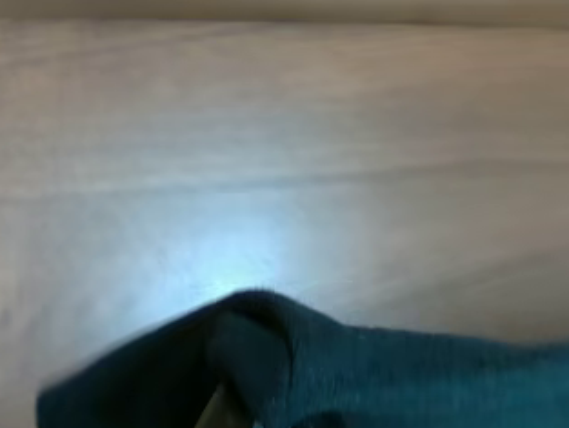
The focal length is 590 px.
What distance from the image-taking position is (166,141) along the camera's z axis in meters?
0.515

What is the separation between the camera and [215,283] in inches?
19.52

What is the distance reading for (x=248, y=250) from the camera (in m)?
0.511

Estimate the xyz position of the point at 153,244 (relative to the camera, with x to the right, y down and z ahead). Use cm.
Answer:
(-10.8, 2.5, 48.9)

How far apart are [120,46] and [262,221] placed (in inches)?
8.07

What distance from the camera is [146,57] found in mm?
531

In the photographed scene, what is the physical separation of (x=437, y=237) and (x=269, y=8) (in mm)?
270

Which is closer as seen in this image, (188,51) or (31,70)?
(31,70)

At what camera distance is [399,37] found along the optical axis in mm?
619

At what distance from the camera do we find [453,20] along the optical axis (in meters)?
0.629

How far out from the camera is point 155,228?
493mm

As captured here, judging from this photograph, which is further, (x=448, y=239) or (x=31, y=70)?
(x=448, y=239)

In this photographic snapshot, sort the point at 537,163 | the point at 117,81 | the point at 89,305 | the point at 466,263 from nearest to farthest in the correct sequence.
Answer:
1. the point at 89,305
2. the point at 117,81
3. the point at 466,263
4. the point at 537,163

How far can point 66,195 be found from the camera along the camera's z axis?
0.480m

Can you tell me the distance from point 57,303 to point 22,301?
0.082 feet

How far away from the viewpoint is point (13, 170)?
47.3cm

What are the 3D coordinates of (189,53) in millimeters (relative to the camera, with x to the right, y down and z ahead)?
(-89, -150, 544)

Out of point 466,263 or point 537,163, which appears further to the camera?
point 537,163

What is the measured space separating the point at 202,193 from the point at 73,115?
0.423ft

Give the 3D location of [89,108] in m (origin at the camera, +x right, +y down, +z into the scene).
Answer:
(-0.169, -0.092, 0.504)

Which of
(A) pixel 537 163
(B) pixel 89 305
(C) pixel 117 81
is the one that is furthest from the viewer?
(A) pixel 537 163

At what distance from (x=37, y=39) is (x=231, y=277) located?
10.63 inches

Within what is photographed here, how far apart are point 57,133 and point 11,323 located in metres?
0.156
